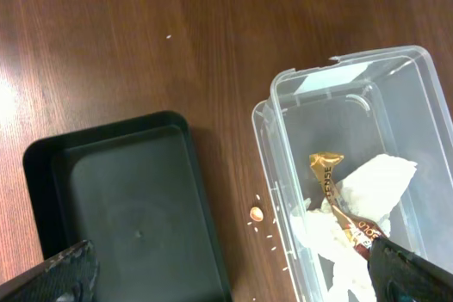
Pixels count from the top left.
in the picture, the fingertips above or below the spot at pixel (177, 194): below
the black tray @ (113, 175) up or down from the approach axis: down
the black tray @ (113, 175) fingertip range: 30 cm
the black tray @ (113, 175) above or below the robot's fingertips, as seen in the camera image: above
